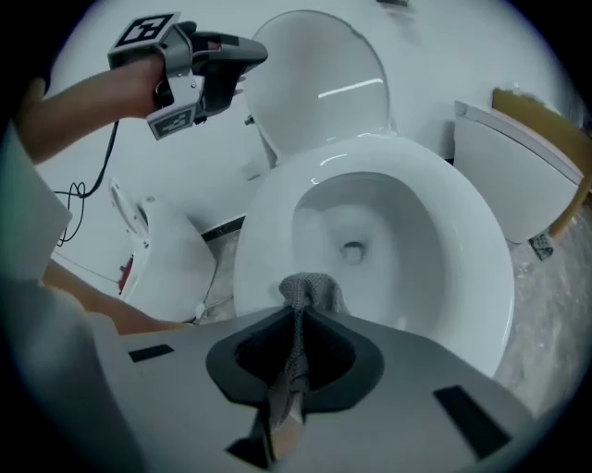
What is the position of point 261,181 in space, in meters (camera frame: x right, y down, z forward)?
(-0.231, -0.344, 0.804)

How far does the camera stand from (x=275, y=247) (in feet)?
0.620

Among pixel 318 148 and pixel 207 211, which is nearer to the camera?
pixel 318 148

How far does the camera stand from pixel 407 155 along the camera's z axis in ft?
0.654

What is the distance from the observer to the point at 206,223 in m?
0.976

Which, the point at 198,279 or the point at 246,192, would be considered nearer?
the point at 198,279

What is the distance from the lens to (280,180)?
28.3 centimetres

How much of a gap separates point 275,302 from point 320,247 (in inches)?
10.79

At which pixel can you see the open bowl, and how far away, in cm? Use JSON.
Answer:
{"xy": [355, 231], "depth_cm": 41.4}

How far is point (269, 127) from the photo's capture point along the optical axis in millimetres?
311

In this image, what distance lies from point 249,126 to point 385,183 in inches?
27.68

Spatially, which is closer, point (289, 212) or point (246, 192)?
point (289, 212)

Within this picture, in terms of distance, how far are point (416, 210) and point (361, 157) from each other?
16.0 centimetres

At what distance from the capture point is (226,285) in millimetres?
746

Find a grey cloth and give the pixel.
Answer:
[309,290]

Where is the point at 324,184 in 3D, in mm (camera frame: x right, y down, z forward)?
(53, -115, 287)

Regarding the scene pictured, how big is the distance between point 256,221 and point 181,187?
3.046 feet

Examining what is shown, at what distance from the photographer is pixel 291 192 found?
0.882 feet

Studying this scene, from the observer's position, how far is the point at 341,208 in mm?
391
